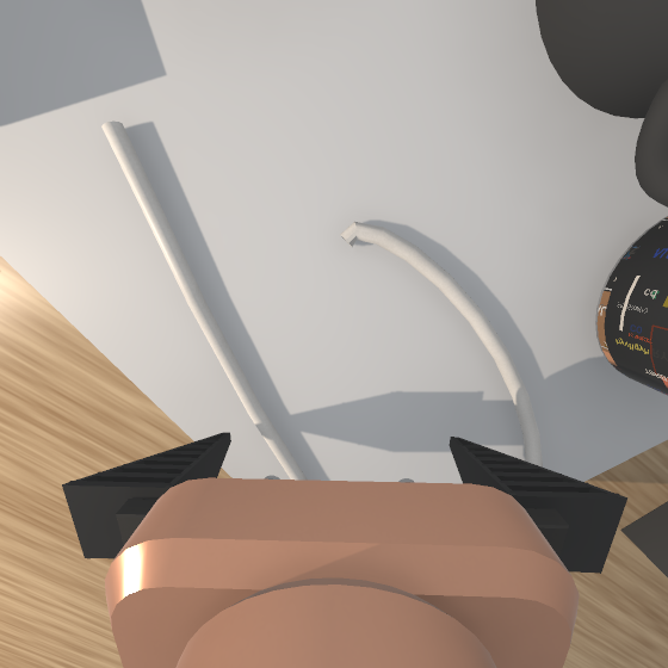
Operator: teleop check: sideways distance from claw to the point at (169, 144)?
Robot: Approximately 2.4 inches left.
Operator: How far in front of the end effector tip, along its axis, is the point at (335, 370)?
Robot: About 0.5 inches, forward only.
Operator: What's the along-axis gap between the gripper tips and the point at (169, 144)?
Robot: Estimated 0.4 inches.
